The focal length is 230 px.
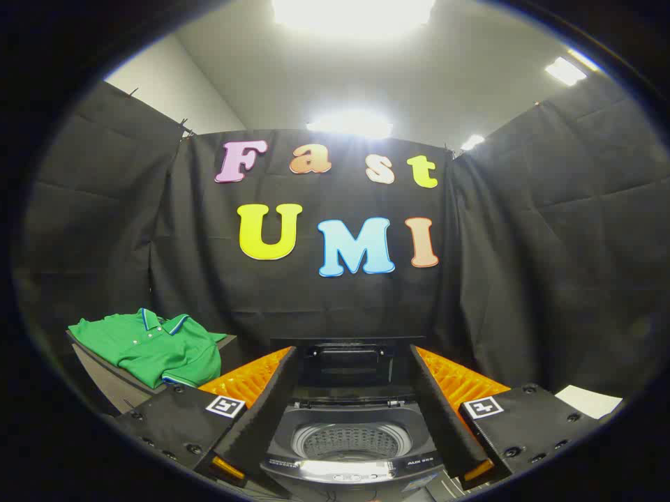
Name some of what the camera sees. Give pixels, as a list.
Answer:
- washing machine (351, 446)
- side table (109, 383)
- folded green polo shirt (151, 346)

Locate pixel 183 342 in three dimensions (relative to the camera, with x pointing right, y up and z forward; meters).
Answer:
(-0.287, -0.186, 0.320)

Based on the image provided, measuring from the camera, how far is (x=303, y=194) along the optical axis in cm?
114.9

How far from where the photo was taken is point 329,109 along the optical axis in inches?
90.17

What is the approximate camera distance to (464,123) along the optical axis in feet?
6.960

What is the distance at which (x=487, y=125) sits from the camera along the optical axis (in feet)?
6.589

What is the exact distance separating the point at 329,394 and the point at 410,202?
1.068 meters

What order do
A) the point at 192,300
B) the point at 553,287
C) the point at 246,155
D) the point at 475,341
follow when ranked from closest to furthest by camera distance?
the point at 553,287 → the point at 475,341 → the point at 192,300 → the point at 246,155

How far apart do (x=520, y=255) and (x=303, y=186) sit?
1.109m

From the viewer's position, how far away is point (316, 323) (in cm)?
99.5

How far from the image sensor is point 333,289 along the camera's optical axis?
1035 mm

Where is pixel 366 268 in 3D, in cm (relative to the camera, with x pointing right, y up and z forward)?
(14.6, -9.4, 104.9)

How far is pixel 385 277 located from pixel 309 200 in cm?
58.3

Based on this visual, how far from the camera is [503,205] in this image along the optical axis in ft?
2.769

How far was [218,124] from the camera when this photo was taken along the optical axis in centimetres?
184.5

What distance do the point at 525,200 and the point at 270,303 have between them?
50.09 inches

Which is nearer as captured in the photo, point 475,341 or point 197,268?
point 475,341
